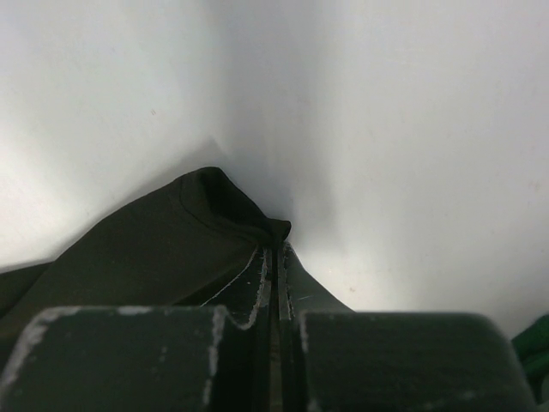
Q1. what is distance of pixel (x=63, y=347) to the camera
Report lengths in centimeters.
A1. Approximately 3.2cm

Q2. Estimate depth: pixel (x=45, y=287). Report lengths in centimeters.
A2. Approximately 17.4cm

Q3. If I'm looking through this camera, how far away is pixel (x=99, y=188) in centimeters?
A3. Approximately 14.1cm

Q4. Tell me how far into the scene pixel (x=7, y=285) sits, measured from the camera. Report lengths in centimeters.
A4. Approximately 18.1cm

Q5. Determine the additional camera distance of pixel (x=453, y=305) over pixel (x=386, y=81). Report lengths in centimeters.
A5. Approximately 6.1cm

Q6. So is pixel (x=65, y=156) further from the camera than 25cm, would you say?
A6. No

